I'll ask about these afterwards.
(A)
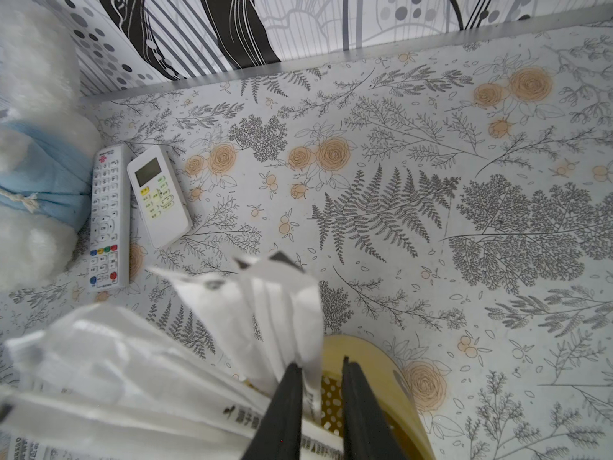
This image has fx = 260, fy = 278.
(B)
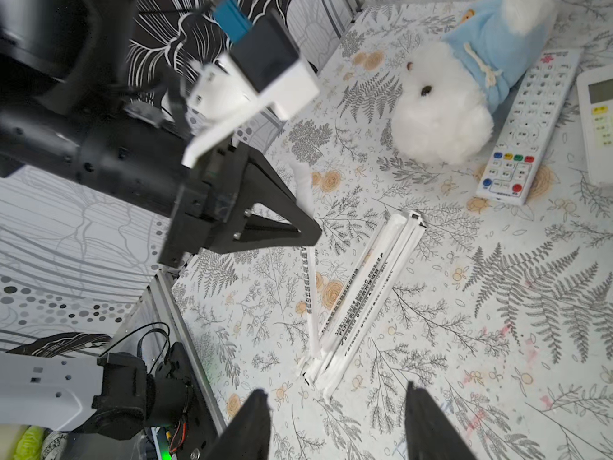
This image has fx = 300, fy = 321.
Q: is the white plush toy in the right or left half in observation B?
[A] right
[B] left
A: [A]
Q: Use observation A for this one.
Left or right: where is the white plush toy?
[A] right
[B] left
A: [B]
